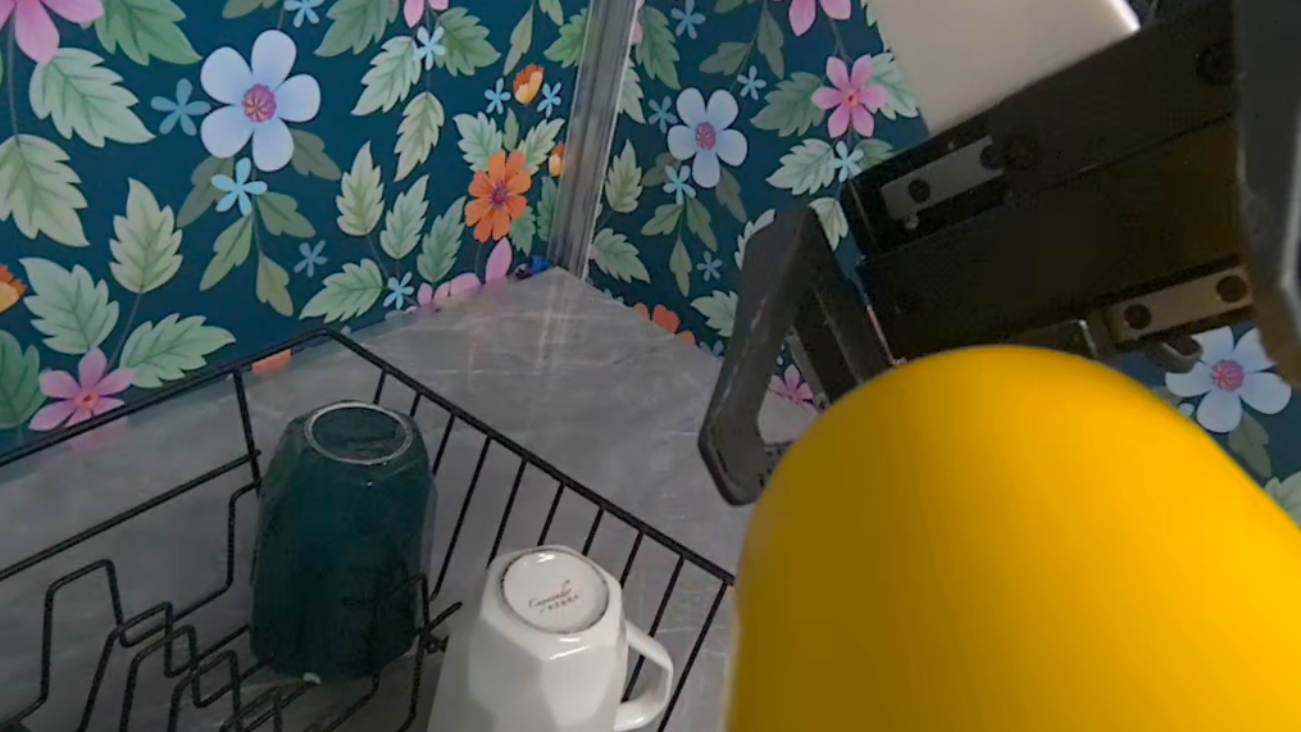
how far is it the green mug near column 344, row 537 to the white mug near column 531, row 708
=> Roughly 12.0 centimeters.
Longest visible extent of the green mug near column 344, row 537?
=> It's about 13.0 centimeters long.
